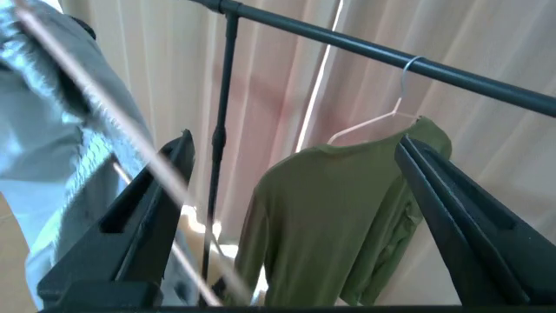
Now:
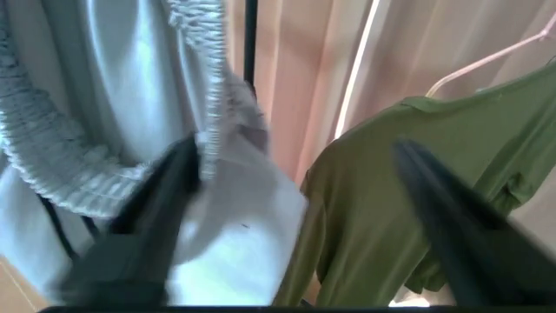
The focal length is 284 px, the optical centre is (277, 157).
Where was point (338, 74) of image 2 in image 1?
[293, 122]
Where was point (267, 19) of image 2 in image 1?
[241, 75]
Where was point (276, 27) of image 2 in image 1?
[248, 82]
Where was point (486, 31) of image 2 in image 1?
[393, 102]
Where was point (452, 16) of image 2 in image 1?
[371, 90]
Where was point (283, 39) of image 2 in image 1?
[253, 91]
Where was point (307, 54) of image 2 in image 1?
[271, 104]
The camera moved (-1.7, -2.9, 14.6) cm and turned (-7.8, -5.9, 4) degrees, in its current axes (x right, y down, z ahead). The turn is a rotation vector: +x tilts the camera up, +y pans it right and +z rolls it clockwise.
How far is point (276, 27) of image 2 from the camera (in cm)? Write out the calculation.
Same point in image 1: (248, 82)
Lens distortion: small
Without the rotation = (248, 82) rotated by (7.8, 5.9, -4) degrees = (270, 41)
Shift in y = 41 - 27 = 14 px
Pixels from centre = 41 - 157 = -116 px
Depth = (focal length · move down - pixels from centre · move ahead) / shift = (284 · (-2.9) - (-116) · 14.6) / 14 = (-823.6 - (-1693.6)) / 14 = 870 / 14 = 62.1 cm
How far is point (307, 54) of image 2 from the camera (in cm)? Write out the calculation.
Same point in image 1: (271, 104)
Lens distortion: small
Without the rotation = (271, 104) rotated by (7.8, 5.9, -4) degrees = (295, 62)
Shift in x = 295 - 307 = -12 px
Pixels from centre = 295 - 277 = 18 px
Depth = (focal length · move right - pixels from centre · move ahead) / shift = (284 · (-1.7) - 18 · 14.6) / (-12) = (-482.8 - 262.8) / (-12) = -745.6 / (-12) = 62.1 cm
